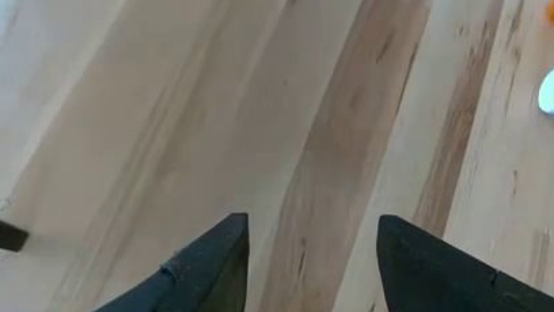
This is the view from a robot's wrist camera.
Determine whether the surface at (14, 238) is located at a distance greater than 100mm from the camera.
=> yes
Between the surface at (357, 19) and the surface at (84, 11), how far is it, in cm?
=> They're about 16.7cm apart.
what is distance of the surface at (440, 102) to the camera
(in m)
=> 0.260m.
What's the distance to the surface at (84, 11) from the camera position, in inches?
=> Approximately 10.5in.
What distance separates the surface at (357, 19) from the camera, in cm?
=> I'd estimate 27.6cm.
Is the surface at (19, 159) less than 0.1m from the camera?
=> no
